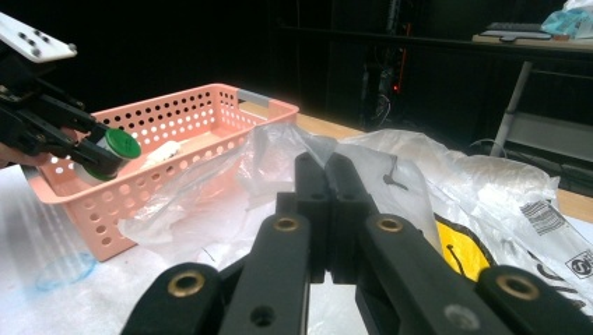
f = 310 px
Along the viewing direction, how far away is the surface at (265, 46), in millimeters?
About 1519 mm.
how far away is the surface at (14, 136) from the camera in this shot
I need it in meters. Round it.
About 0.25 m.
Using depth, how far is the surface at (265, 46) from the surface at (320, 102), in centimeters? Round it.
About 40 cm.
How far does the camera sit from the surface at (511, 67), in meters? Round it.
About 1.39 m.
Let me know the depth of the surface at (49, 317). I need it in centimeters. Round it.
About 24 cm.
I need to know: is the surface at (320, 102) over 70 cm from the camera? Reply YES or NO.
YES.
